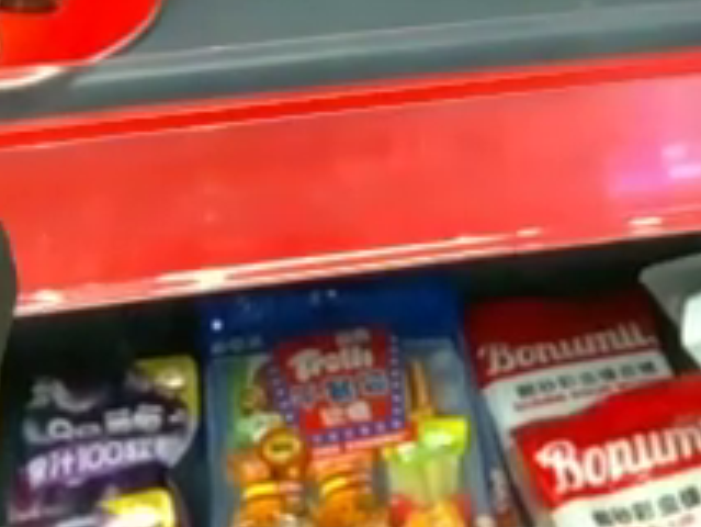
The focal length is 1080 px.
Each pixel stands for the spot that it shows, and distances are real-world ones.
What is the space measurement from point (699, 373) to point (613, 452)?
0.260 feet

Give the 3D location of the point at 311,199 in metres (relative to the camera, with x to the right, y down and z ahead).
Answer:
(-0.008, -0.013, 0.222)

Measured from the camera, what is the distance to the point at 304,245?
0.225 metres

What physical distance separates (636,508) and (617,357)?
0.360 ft

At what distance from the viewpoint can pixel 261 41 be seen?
221 mm

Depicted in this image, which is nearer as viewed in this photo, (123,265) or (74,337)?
(123,265)

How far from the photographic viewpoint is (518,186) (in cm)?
22.6

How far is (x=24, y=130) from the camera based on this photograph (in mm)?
211

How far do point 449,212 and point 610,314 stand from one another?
1.578ft

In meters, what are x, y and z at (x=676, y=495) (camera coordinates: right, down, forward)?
(0.172, 0.124, 0.566)

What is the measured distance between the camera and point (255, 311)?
2.163 feet

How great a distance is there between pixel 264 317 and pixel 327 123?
0.442 meters

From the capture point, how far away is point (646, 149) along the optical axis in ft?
0.746

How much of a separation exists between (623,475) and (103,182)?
0.427 m

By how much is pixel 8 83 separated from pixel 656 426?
458 mm

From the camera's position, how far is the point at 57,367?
665 mm

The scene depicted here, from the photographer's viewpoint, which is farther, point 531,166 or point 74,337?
point 74,337

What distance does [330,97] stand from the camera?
0.712 feet

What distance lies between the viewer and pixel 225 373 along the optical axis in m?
0.627

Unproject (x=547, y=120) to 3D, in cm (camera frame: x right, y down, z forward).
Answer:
(4.0, -2.9, 22.3)
